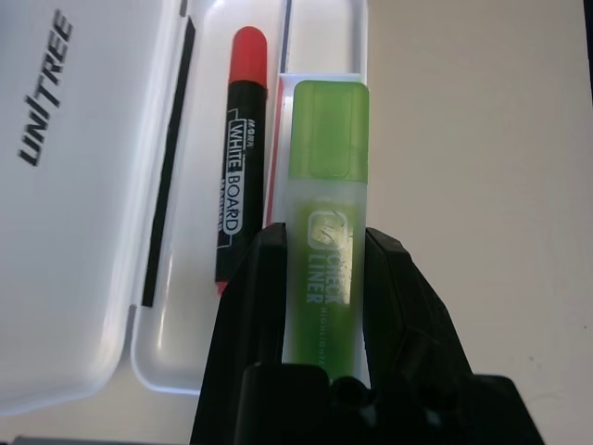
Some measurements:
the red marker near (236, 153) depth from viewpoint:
0.15 meters
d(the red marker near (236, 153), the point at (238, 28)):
0.07 meters
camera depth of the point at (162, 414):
0.15 meters
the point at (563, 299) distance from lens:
0.13 meters
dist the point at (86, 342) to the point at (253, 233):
0.07 meters
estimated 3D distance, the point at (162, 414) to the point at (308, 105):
0.13 meters
